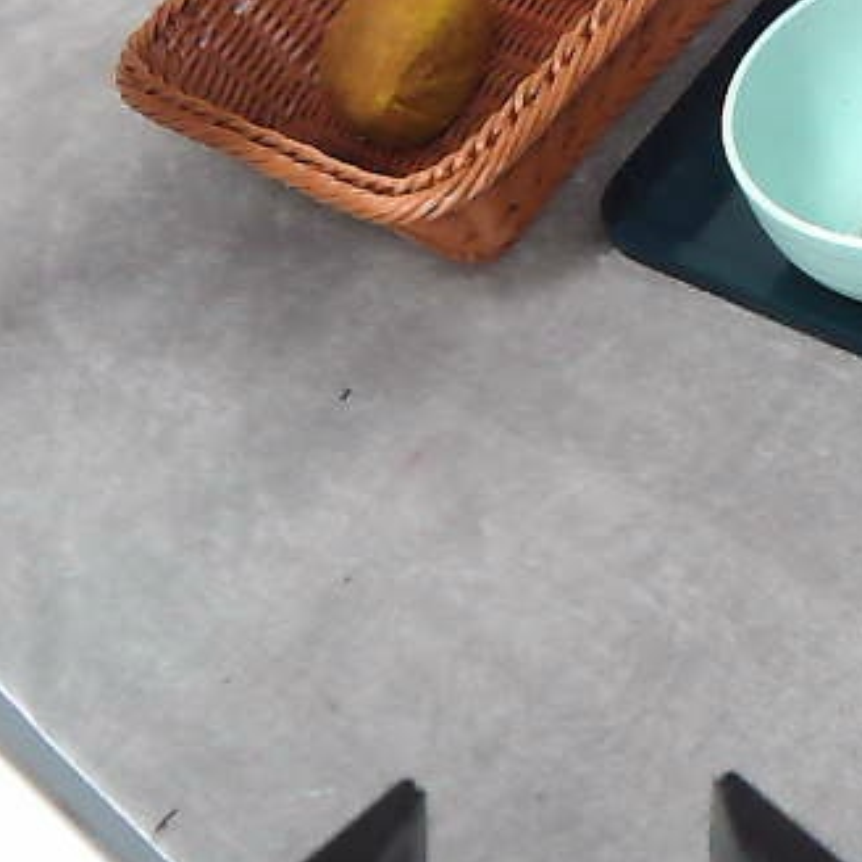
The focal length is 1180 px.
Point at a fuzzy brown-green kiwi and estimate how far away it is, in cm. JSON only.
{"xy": [411, 38], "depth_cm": 43.0}
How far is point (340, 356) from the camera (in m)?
0.438
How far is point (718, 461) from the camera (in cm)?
37.0
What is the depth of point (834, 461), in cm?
35.9
